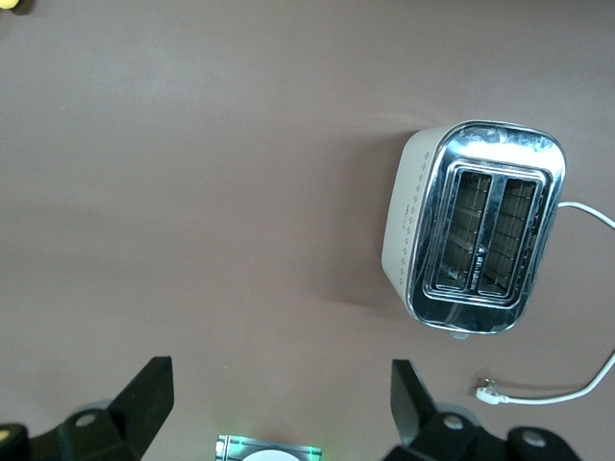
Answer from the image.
How much lateral travel brings the tool tip in line with the toaster at (477, 189), in centimetres? -> right 21.3cm
The toaster at (477, 189) — how far ahead of the fingertips along the approach axis, in centimetres? -> ~28.7cm
